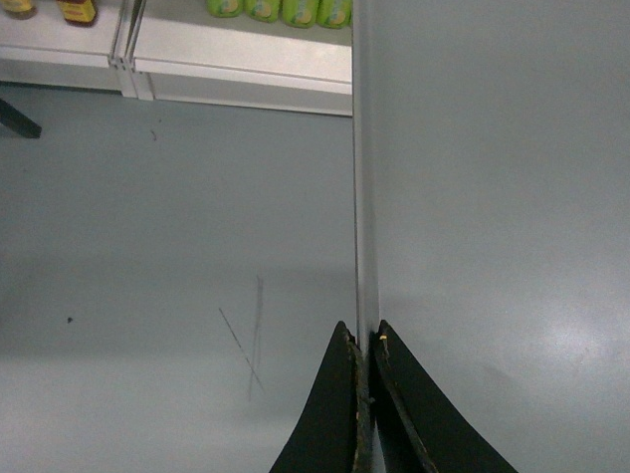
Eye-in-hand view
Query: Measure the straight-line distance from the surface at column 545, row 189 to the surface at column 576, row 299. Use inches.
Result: Approximately 1.4 inches.
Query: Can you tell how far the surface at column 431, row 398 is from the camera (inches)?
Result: Approximately 2.8 inches.
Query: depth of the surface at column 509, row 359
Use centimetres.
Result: Approximately 10.7 centimetres.
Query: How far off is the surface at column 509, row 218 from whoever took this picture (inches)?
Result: Approximately 4.8 inches.
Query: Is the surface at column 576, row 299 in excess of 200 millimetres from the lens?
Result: No.
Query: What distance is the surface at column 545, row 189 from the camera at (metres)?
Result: Approximately 0.126 metres.
